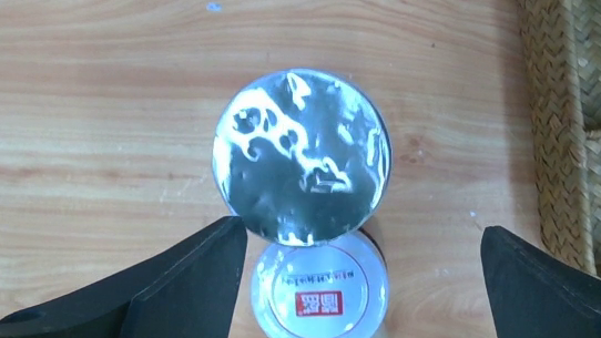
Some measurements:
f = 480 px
Which way must you shift to be aligned with the silver cap located at (301, 164): left or right? Answer: Left
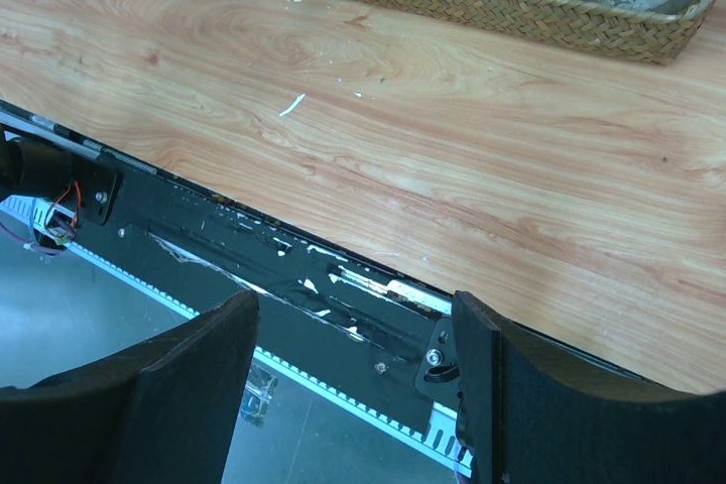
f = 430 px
Which way must you shift to be aligned with the woven tray located at (619, 32): left or right? Answer: Right
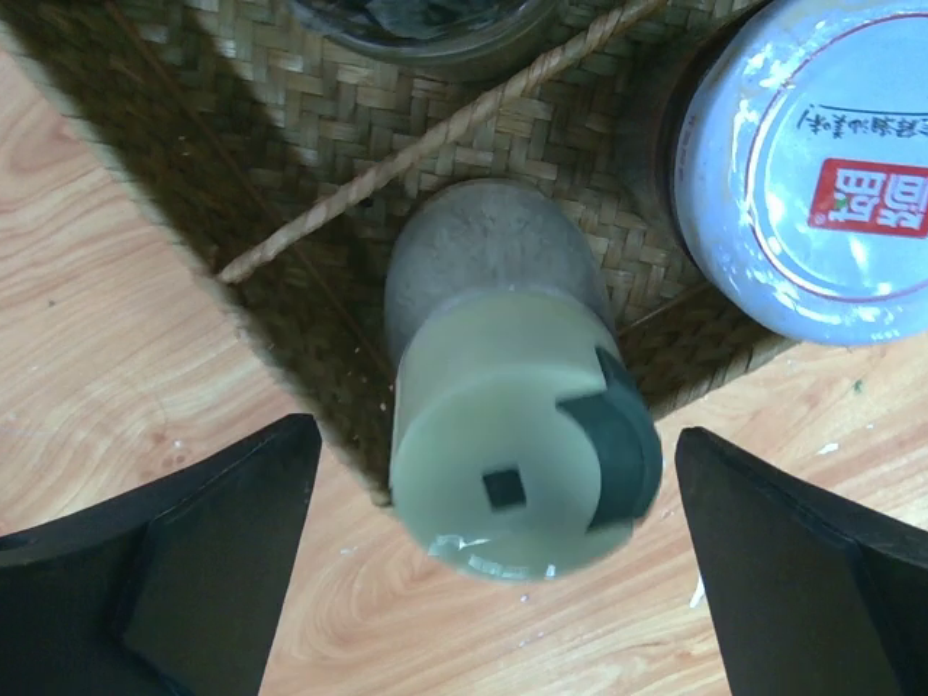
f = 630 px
Which way must you shift to be aligned with the woven tray located at (231, 112): left or right? Answer: Left
